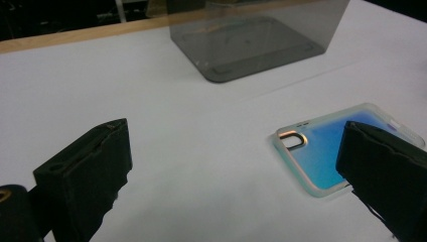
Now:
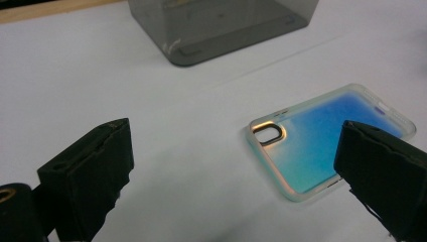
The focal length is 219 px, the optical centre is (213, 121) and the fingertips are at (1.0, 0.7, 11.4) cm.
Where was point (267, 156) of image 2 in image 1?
[293, 158]
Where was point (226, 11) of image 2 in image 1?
[252, 38]
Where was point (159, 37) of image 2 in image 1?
[197, 57]
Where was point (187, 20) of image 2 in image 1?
[221, 44]
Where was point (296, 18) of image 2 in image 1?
[314, 46]
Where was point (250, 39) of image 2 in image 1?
[273, 62]
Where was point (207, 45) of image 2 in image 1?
[238, 66]
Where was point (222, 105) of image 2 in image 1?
[251, 116]
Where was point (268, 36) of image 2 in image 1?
[289, 61]
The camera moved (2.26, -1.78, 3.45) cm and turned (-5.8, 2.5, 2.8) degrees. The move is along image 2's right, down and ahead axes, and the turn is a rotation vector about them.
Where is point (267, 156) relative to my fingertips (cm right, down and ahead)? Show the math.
Same point in image 1: (293, 158)
Lens distortion: small
With the camera's turn undone = (293, 158) rotated by (5.8, -2.5, -2.8) degrees = (283, 132)
Parallax in y = 132 - 156 = -24 px
Pixels from centre = 132 - 121 = 11 px
Depth = (focal length · move down - pixels from centre · move ahead) / parallax = (219 · (-1.78) - 11 · 3.45) / (-24) = (-389.82 - 37.95) / (-24) = -427.77 / (-24) = 17.8 cm
Right of the camera = (x - centre x) · depth / focal length = (267 - 213) · 17.8 / 219 = 4.4 cm
Down from the camera = (y - centre y) · depth / focal length = (156 - 121) · 17.8 / 219 = 2.8 cm
Offset = (right, down, depth) - fingertips = (4.4, 2.8, 17.8) - (1.0, 0.7, 11.4) = (3.4, 2.1, 6.4) cm
Between the fingers? no
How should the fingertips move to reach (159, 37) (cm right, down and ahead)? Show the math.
Same point in image 1: (197, 57)
Lens distortion: small
With the camera's turn undone = (197, 57) rotated by (5.8, -2.5, -2.8) degrees = (183, 33)
Parallax in x = 183 - 159 = 24 px
Pixels from centre = 183 - 213 = -30 px
Depth = (focal length · move right - pixels from centre · move ahead) / parallax = (219 · 2.26 - (-30) · 3.45) / 24 = (494.94 - (-103.5)) / 24 = 598.44 / 24 = 24.9 cm
Right of the camera = (x - centre x) · depth / focal length = (159 - 213) · 24.9 / 219 = -6.1 cm
Down from the camera = (y - centre y) · depth / focal length = (37 - 121) · 24.9 / 219 = -9.6 cm
Offset = (right, down, depth) - fingertips = (-6.1, -9.6, 24.9) - (1.0, 0.7, 11.4) = (-7.1, -10.3, 13.5) cm
Between the fingers? no
